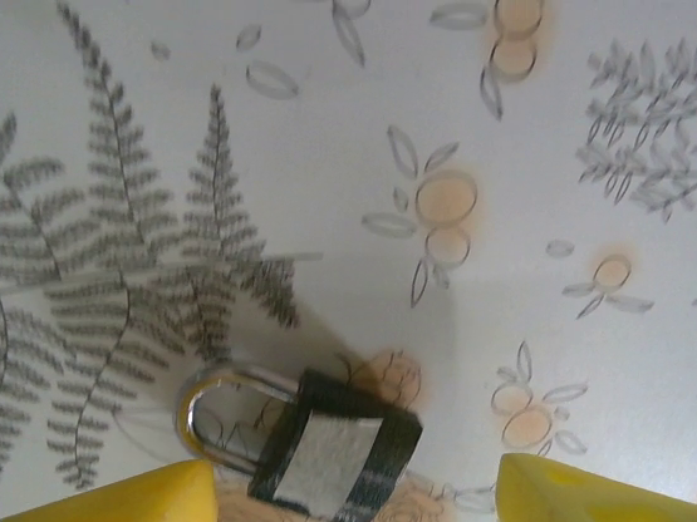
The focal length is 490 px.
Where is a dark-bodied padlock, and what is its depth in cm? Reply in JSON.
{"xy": [339, 446], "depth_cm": 10.5}
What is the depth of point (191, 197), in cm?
9.6
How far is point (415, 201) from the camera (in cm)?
10.1
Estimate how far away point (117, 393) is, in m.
0.108
